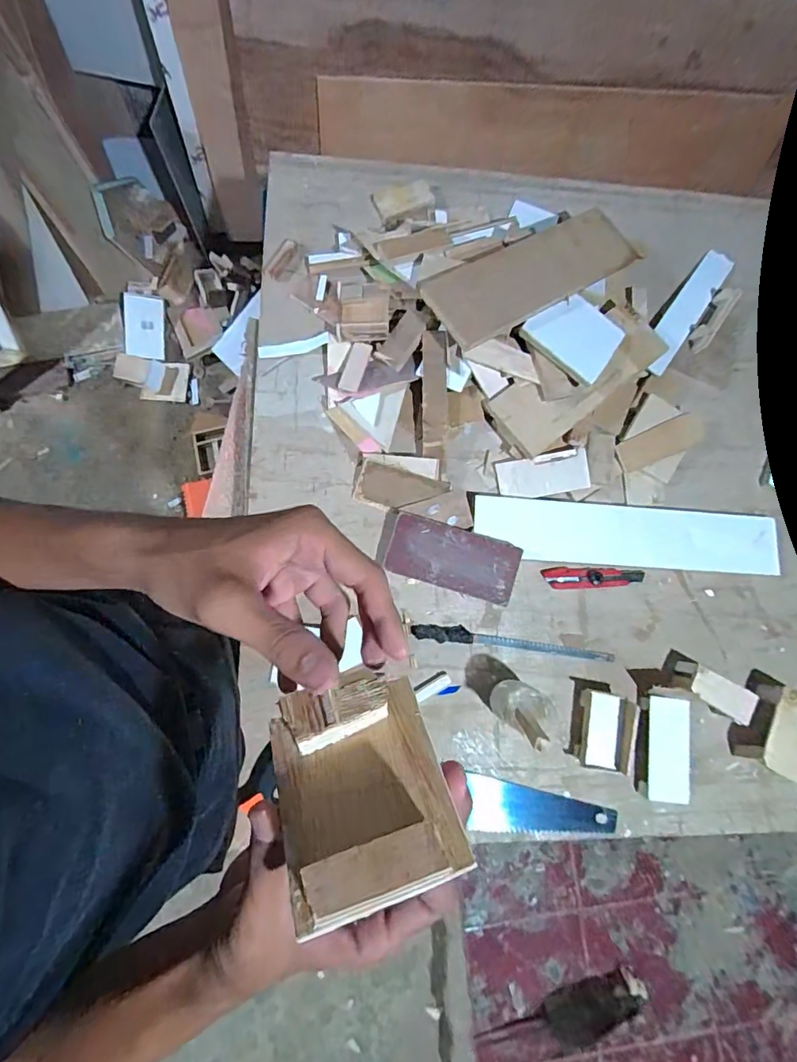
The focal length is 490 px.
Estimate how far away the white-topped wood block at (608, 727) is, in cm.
70.6
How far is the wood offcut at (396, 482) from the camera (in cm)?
75.9
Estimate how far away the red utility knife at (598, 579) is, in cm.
77.0
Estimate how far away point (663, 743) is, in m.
0.711
